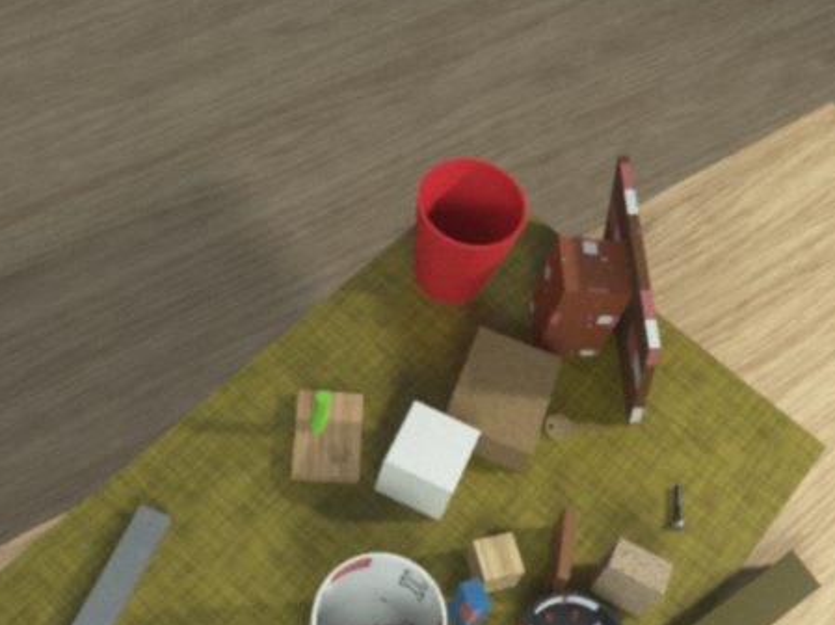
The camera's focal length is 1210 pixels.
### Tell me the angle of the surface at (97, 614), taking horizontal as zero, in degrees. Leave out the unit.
0

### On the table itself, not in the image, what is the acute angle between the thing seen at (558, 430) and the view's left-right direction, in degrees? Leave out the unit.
10

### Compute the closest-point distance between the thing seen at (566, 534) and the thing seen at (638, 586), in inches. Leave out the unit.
0.9

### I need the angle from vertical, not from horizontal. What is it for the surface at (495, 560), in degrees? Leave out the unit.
90

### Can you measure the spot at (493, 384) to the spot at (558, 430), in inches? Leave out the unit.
2.7

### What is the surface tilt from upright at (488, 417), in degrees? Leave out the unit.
90

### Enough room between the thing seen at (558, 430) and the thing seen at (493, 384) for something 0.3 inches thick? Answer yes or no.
no

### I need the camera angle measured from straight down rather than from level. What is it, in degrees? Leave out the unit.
33

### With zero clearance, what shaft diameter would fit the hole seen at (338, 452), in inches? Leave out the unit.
0.7

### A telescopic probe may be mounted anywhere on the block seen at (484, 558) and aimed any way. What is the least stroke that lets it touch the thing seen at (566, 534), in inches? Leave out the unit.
0.9

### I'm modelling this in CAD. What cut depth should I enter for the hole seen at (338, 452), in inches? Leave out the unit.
0.2

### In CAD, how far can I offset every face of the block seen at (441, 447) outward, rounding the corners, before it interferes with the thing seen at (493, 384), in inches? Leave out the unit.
0.2

